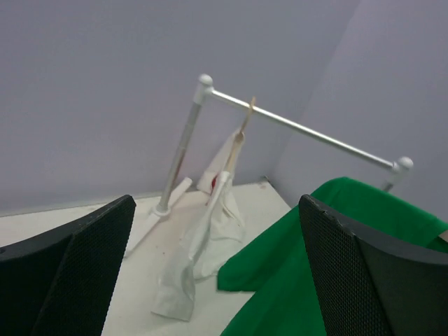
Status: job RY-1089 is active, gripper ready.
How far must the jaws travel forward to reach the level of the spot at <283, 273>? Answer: 6.2 cm
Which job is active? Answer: The active job is RY-1089.
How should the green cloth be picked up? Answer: Pinch a fold of the fabric gently and lift it slowly so it doesn't snag on the rack.
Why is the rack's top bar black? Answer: It isn't black; it's white.
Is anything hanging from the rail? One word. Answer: Yes
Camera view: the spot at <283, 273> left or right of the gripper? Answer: right
